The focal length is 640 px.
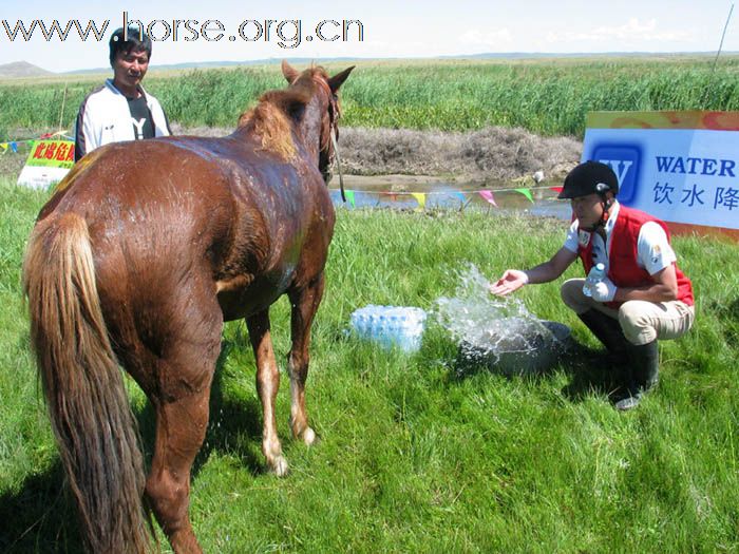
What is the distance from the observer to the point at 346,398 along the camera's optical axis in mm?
4004

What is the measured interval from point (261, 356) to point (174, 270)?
1608mm

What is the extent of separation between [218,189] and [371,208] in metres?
6.84

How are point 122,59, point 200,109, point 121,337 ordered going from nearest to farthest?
point 121,337
point 122,59
point 200,109

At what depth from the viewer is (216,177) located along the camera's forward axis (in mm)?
2508

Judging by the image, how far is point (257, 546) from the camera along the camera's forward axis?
286 centimetres

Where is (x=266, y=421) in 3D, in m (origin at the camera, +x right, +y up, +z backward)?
(-0.58, -0.81, -3.62)

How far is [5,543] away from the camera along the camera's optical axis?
115 inches

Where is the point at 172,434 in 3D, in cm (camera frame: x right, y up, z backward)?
(-74, -59, -241)

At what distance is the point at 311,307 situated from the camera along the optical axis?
371 cm

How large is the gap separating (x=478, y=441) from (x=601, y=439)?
0.63 meters

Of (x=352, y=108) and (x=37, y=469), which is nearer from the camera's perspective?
(x=37, y=469)

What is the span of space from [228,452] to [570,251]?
240 cm

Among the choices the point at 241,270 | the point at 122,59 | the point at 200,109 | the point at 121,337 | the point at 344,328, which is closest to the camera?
the point at 121,337

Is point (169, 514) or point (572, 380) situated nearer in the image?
point (169, 514)

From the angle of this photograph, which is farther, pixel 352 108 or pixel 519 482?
pixel 352 108

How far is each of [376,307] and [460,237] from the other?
1.75m

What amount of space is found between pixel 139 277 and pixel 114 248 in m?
0.12

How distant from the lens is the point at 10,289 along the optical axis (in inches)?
231

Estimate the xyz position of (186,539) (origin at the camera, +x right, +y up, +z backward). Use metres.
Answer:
(-0.71, -1.02, -2.50)

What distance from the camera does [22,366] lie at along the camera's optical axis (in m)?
4.29

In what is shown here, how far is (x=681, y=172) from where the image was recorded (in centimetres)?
696

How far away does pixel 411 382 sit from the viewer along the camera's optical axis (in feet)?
13.4
